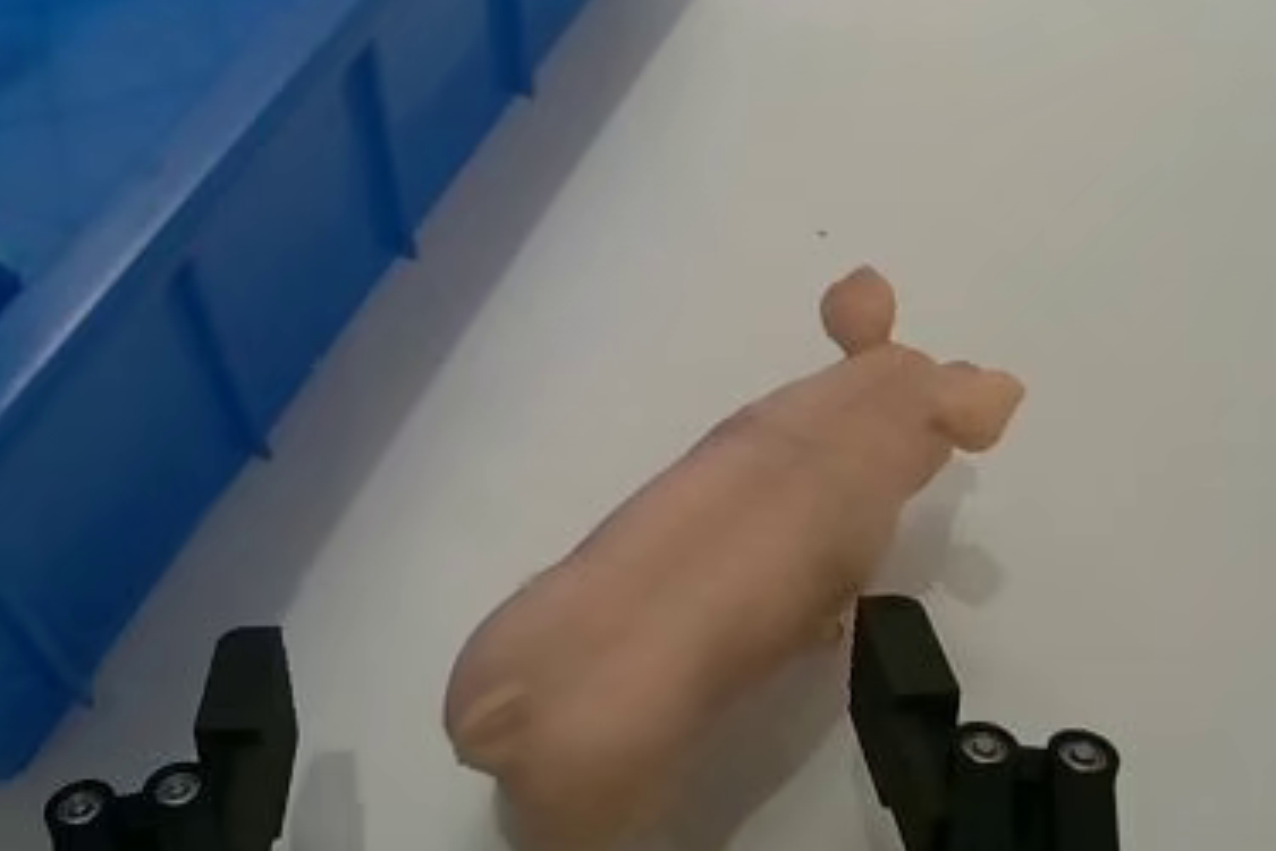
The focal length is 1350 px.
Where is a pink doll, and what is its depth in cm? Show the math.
Location: (726, 536)
Edges: (637, 492), (800, 656)
Apparent size = √((800 - 637)² + (656 - 492)²) = 231 px
Physical size ≈ 2.8 cm
Depth = focal length · physical size / apparent size = 1350 · 2.8 / 231 = 16.4 cm
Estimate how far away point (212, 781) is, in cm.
14.9
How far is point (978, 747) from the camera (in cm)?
14.9
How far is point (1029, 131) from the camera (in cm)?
26.7
